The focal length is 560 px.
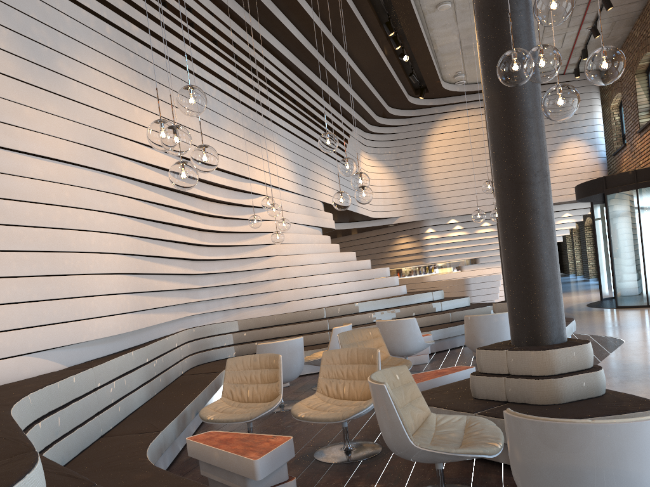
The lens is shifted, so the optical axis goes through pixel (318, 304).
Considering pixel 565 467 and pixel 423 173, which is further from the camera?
pixel 423 173

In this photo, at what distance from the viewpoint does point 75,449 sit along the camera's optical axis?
12.1ft

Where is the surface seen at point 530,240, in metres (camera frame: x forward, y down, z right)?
(3.82, -0.43, 1.45)

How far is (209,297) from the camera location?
787cm

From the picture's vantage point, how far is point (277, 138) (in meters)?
8.98

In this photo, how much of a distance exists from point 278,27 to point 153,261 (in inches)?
201

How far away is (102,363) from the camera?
4.38 metres

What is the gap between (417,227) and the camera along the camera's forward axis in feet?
53.3

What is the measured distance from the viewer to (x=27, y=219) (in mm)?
4019

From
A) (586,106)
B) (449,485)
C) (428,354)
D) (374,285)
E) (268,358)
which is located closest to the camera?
(449,485)

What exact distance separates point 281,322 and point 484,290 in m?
9.11

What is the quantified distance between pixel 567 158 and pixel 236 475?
1503 cm

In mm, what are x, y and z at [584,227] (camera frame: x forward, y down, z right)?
(22580, -3096, 10724)

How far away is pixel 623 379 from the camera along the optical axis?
5.54 meters

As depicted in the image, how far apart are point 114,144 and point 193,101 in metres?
2.34

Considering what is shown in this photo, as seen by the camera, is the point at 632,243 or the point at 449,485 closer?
the point at 449,485

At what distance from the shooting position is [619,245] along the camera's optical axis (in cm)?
1154

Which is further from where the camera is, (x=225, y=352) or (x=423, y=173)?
(x=423, y=173)

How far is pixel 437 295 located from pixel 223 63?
5.23 metres

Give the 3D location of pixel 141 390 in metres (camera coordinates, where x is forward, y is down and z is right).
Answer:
(5.25, 0.82, -1.66)

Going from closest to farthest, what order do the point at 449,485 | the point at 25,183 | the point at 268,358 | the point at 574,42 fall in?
the point at 449,485 → the point at 25,183 → the point at 268,358 → the point at 574,42

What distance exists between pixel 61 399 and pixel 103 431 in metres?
0.73

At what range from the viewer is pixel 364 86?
12.7 metres
